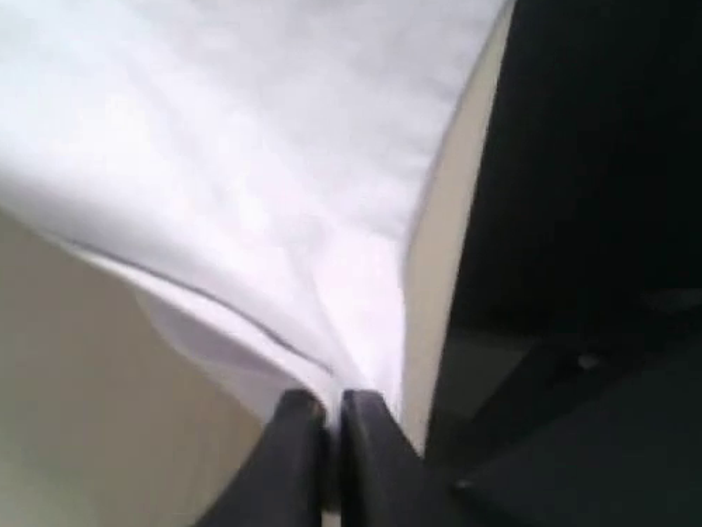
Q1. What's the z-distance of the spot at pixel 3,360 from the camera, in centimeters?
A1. The spot at pixel 3,360 sits about 18.9 centimeters away.

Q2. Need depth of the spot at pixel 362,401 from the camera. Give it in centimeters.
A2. Roughly 11.0 centimeters from the viewpoint.

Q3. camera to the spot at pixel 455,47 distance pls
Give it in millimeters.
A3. The depth is 231 millimeters.

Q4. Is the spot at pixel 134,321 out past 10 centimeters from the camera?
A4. yes

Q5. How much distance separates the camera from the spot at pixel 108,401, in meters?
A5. Around 0.194 meters.

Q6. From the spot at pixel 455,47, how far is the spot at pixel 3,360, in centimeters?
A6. Roughly 16.9 centimeters.

